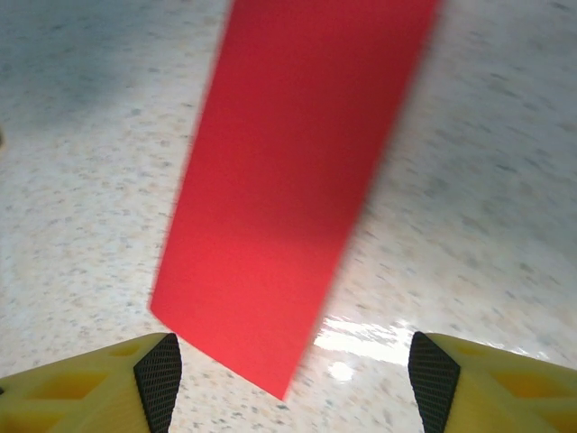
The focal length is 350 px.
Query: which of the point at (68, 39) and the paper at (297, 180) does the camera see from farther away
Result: the point at (68, 39)
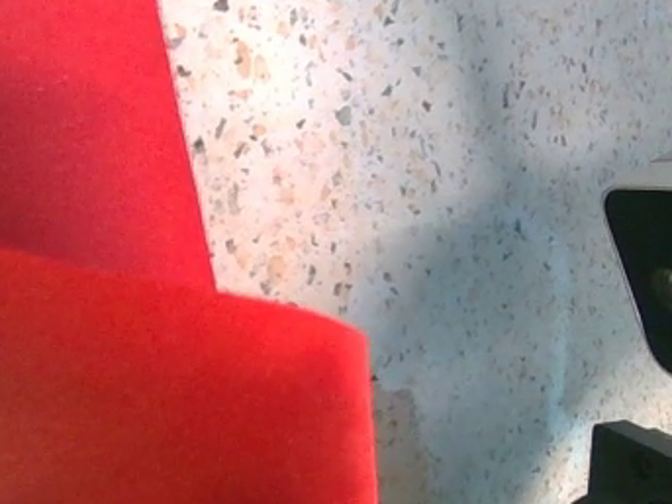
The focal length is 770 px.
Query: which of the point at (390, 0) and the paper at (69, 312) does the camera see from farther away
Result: the point at (390, 0)
